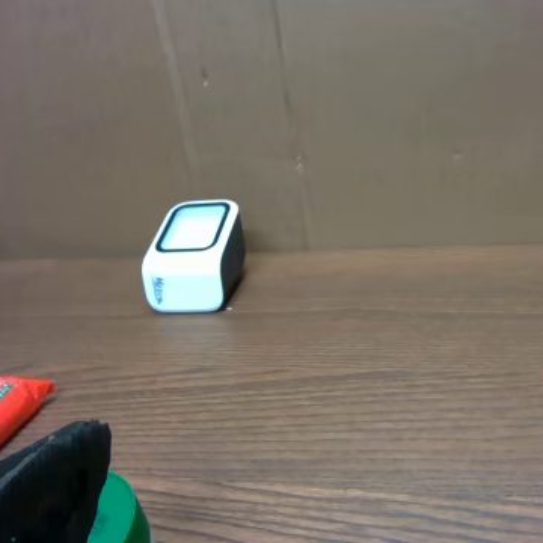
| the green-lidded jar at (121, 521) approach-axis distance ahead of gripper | 6.8 cm |
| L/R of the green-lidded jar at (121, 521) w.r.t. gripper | Left |
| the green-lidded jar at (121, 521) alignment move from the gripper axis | 9.3 cm left and 10.8 cm down |
